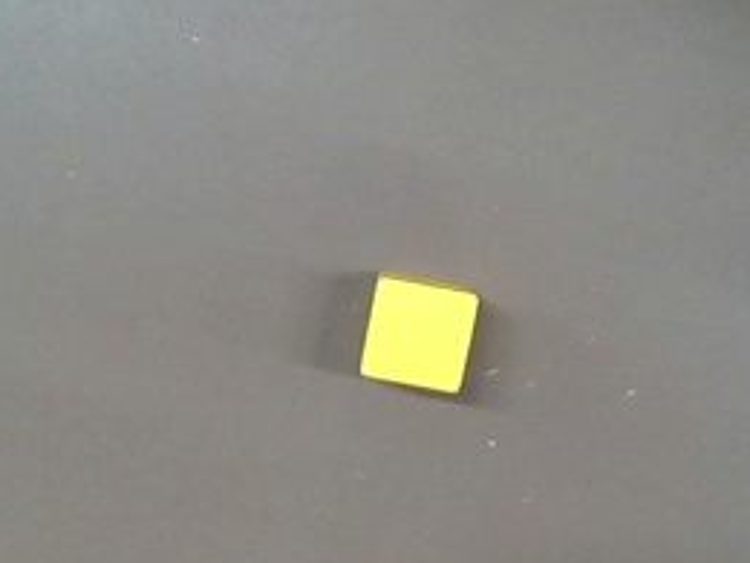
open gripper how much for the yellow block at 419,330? Approx. 5.0 centimetres.
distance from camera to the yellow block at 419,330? Approx. 56.8 centimetres.
